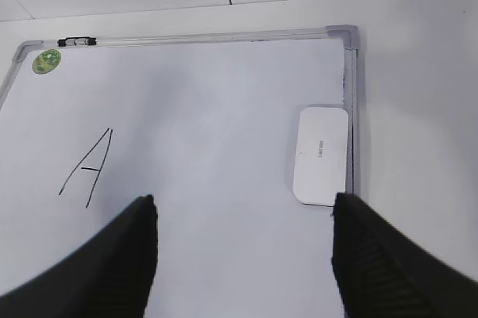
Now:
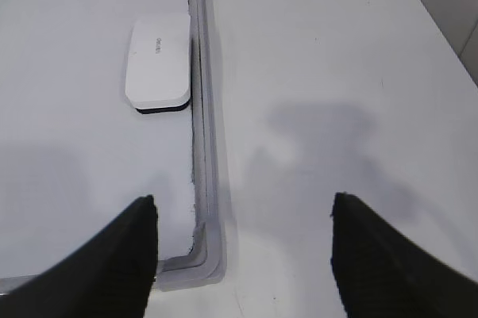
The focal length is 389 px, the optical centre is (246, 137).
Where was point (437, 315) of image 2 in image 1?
on the gripper
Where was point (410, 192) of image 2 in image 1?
out of view
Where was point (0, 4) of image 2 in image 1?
[188, 69]
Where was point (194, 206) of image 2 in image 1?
[342, 303]
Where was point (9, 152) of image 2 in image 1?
[205, 220]
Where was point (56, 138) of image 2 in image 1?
[238, 214]
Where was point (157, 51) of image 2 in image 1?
[319, 155]
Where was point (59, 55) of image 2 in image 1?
[236, 132]
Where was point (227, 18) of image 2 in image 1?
[379, 104]
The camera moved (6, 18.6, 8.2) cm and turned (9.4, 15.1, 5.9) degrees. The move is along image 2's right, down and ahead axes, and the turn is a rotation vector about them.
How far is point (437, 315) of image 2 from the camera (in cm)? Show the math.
In image 1: it moves with the camera, so can't triangulate
Depth ≈ 6.3 cm
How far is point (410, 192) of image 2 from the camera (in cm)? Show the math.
In image 1: out of view, so can't triangulate
Depth ≈ 34.3 cm
